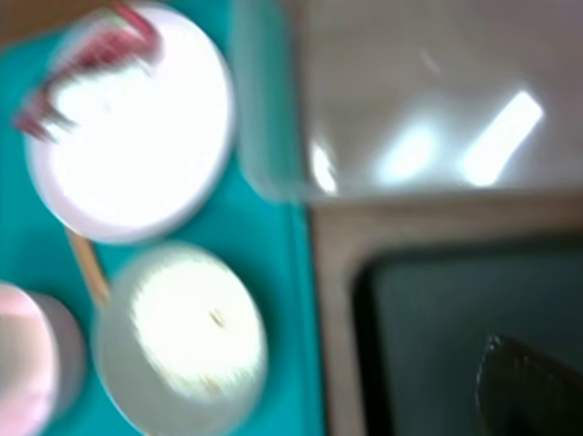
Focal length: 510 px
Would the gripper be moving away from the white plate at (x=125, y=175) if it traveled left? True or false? False
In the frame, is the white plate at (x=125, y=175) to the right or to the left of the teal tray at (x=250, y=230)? Left
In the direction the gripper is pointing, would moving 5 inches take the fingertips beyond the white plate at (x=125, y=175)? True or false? False
